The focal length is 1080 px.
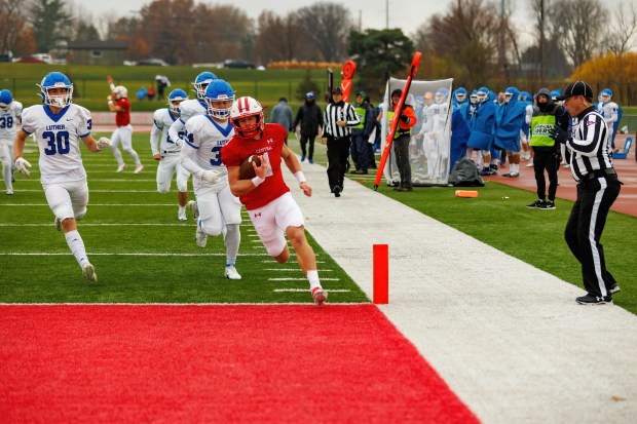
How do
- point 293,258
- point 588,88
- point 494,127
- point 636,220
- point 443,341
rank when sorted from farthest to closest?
1. point 494,127
2. point 636,220
3. point 293,258
4. point 588,88
5. point 443,341

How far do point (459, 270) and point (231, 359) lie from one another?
4178mm

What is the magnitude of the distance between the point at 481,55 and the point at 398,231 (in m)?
47.2

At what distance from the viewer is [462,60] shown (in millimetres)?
60469

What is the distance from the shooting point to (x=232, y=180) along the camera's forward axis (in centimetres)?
882

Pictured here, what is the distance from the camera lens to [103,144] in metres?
10.7

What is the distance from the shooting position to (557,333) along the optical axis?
7695 millimetres

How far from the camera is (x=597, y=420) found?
5.62 m

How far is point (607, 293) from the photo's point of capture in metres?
8.81

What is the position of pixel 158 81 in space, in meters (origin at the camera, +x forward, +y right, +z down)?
(75.56, -11.20, -9.15)

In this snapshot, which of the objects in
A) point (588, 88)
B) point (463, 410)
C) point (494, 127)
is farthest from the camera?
point (494, 127)

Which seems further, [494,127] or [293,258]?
[494,127]

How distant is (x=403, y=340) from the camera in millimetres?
7449

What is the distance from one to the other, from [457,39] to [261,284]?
58.6 m

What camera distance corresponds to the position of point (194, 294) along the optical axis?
9.36 metres

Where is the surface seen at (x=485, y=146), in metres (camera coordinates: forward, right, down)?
(23.75, 3.68, -1.45)

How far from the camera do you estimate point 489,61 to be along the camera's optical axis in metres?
61.1

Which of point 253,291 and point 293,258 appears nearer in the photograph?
point 253,291

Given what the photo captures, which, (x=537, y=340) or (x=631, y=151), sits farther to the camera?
(x=631, y=151)

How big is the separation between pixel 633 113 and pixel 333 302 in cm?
4094

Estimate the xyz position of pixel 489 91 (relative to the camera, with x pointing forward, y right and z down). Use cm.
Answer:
(2498, 397, -279)

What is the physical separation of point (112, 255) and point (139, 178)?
11961 millimetres

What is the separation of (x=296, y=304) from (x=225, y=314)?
2.26 ft
